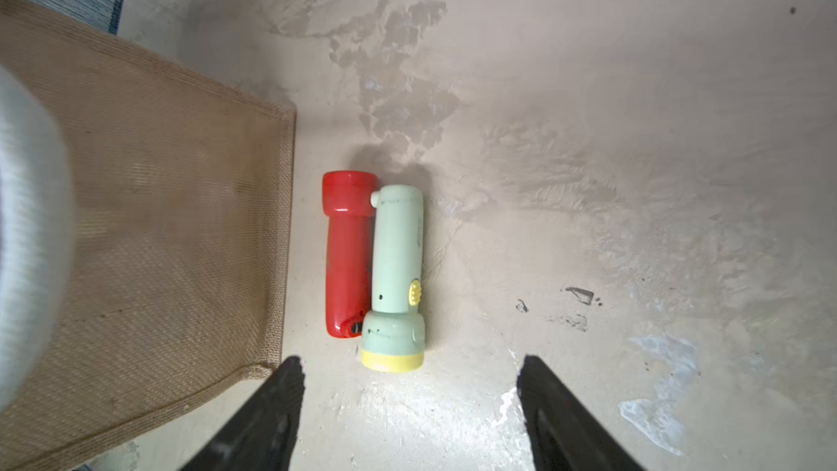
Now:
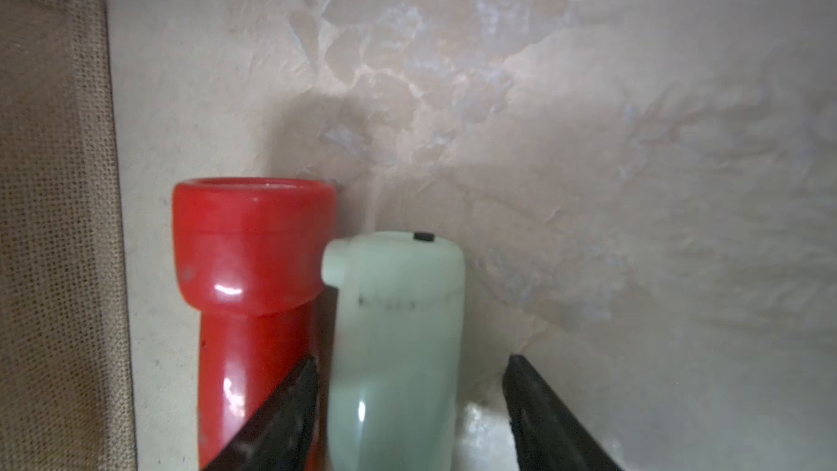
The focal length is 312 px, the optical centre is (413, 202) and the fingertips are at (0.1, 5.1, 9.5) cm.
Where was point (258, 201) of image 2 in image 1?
[352, 175]
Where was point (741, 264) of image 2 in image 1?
[525, 184]
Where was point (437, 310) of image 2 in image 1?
[407, 203]
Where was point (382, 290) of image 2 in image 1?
[390, 198]
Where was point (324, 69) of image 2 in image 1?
[372, 134]
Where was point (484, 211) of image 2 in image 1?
[436, 180]
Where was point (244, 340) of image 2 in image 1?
[345, 225]
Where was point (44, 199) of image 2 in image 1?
[264, 198]
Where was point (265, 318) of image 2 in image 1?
[353, 217]
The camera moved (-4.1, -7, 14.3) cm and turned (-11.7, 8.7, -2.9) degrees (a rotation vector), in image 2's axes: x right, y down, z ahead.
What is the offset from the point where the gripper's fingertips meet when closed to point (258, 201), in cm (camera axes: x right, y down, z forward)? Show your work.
In image 1: (352, 175)
Lens distortion: small, but non-square pixels can throw off triangulation
Estimated depth ≈ 8.1 cm
Right of the camera = (x - centre x) · depth / focal length = (258 - 413) · 8.1 / 312 = -4.0 cm
Down from the camera = (y - centre y) · depth / focal length = (201 - 202) · 8.1 / 312 = 0.0 cm
Offset = (right, down, depth) - fingertips = (-4.0, 0.0, 8.1) - (0.1, 5.1, 9.5) = (-4.1, -5.1, -1.4) cm
Between the fingers? no
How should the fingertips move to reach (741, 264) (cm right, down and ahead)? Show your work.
In image 1: (525, 184)
Lens distortion: small
With the camera's turn undone = (525, 184) rotated by (11.7, -8.7, 2.9) degrees = (479, 125)
Disparity in x = 479 - 741 = -262 px
Pixels from centre = 479 - 413 = 66 px
Depth = (focal length · move right - pixels from centre · move ahead) / disparity = (312 · (-4.1) - 66 · 14.3) / (-262) = (-1279.2 - 943.8) / (-262) = -2223 / (-262) = 8.5 cm
Right of the camera = (x - centre x) · depth / focal length = (741 - 413) · 8.5 / 312 = 8.9 cm
Down from the camera = (y - centre y) · depth / focal length = (264 - 202) · 8.5 / 312 = 1.7 cm
Offset = (right, down, depth) - fingertips = (8.9, 1.7, 8.5) - (0.1, 5.1, 9.5) = (8.8, -3.4, -1.0) cm
Between the fingers? no
